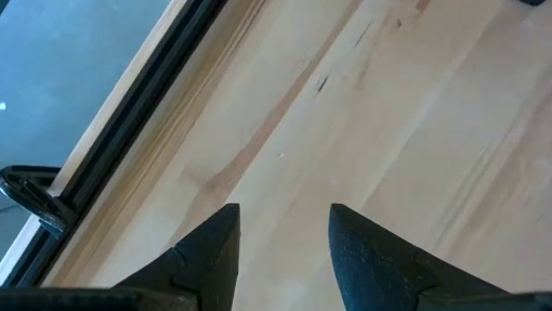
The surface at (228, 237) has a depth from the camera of 8.0 cm.
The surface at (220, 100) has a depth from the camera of 29.0 cm.
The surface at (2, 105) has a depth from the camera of 134.6 cm.
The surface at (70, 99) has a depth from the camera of 129.9 cm.
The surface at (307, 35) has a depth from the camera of 28.5 cm.
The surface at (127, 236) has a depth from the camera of 29.1 cm.
